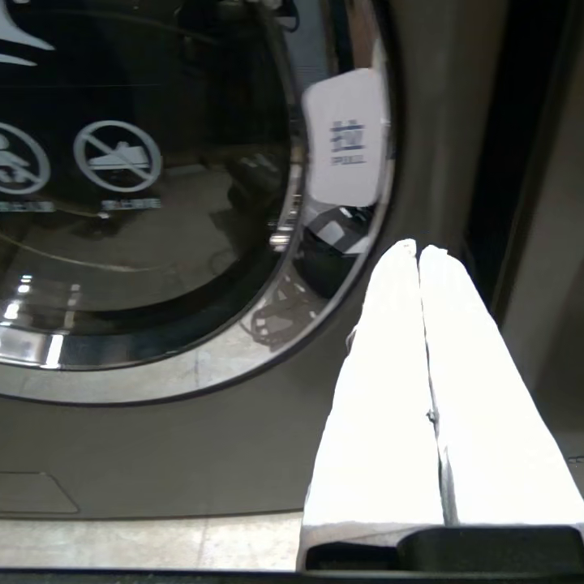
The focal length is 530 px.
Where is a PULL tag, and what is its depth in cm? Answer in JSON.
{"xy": [345, 100], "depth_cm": 33.8}
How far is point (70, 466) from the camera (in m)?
0.62
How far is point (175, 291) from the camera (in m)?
0.45
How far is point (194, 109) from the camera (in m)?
0.34
